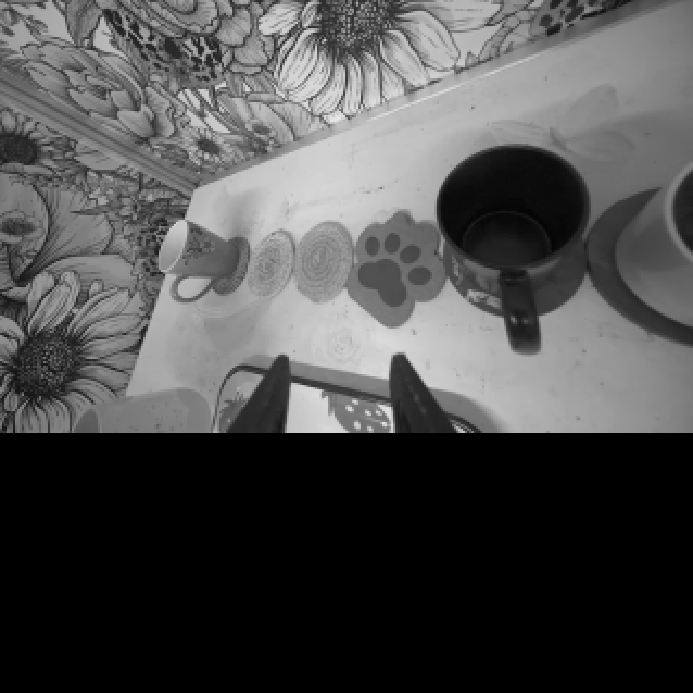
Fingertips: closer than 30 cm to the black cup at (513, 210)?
Yep.
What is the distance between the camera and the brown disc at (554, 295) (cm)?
20.0
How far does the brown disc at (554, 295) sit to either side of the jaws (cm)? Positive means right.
18.0
